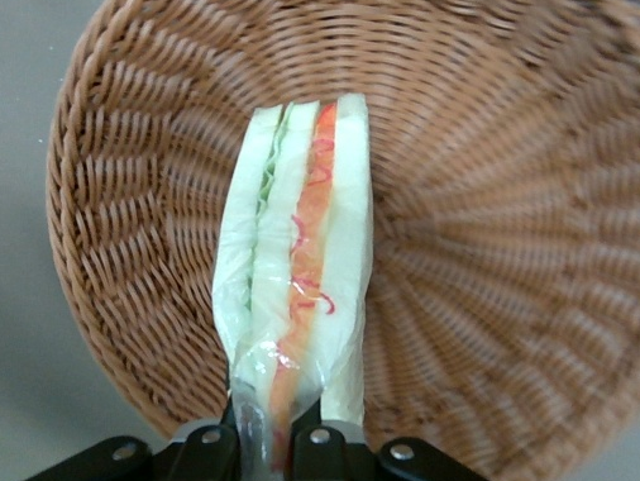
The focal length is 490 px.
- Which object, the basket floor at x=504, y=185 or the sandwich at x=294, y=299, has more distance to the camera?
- The basket floor
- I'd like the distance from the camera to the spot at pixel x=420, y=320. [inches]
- Approximately 10.4 inches
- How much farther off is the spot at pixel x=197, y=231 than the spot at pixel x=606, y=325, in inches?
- Approximately 1.8 inches
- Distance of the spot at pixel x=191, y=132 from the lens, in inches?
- Approximately 10.2 inches
